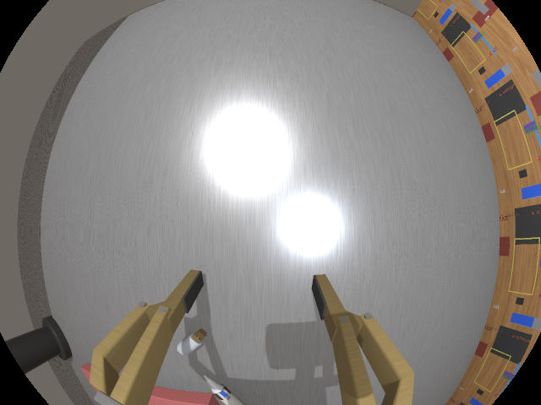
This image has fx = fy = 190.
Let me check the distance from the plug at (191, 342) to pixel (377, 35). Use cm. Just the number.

48.8

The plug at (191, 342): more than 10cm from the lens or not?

Yep.

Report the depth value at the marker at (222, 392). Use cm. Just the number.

11.0

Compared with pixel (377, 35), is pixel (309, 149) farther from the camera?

Nope.

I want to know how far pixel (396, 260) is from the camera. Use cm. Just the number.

14.3

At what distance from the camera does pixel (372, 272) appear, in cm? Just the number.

14.1

